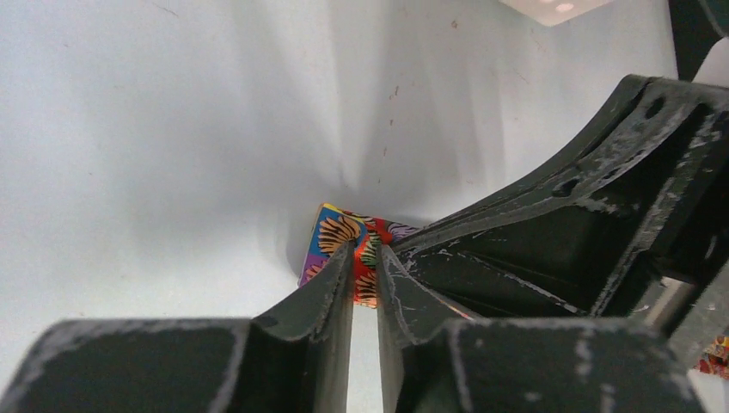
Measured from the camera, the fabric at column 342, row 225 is 162 millimetres away.
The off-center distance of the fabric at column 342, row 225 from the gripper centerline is 8 millimetres to the left.
